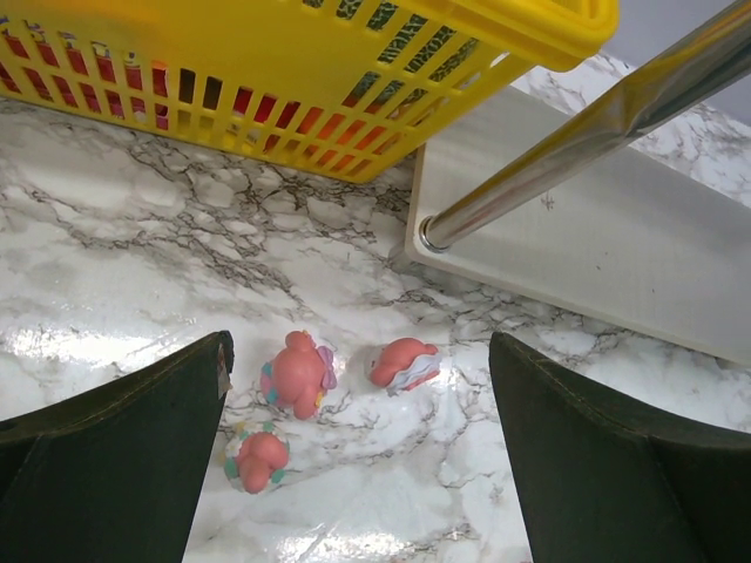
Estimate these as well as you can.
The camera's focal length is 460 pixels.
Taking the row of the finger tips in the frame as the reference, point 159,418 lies below it.
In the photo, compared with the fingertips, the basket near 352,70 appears higher.
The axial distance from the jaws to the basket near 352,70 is 0.17 meters.
